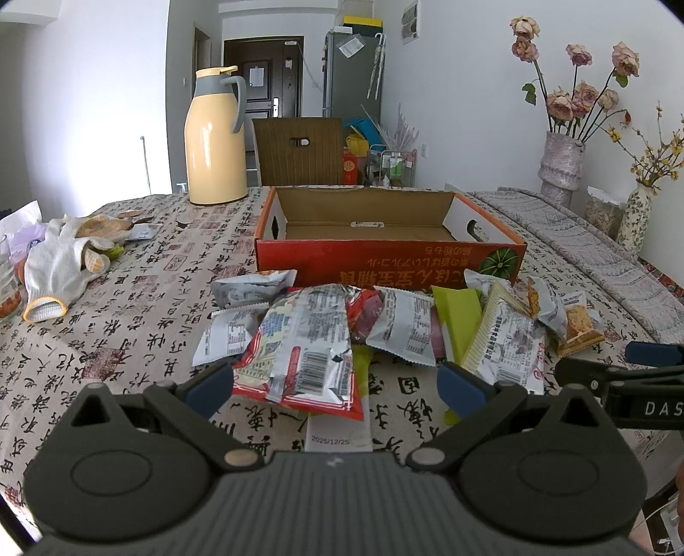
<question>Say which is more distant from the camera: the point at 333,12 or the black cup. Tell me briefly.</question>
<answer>This image doesn't seem to have a black cup in it.</answer>
